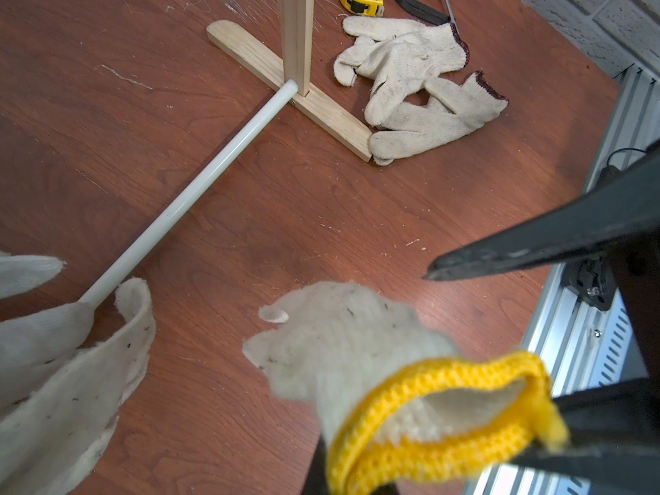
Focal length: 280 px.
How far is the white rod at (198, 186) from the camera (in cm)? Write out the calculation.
Actual span ≈ 27.6 cm
Opposite edges: (89, 302), (296, 84)
Span in the image = √((296 − 89)² + (302 − 84)²) = 301 px
Depth = focal length × actual span / span in the image = 280 × 27.6 / 301 = 25.7 cm
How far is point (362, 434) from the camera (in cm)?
6.6
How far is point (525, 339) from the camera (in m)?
0.347
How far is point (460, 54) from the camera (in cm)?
38.8
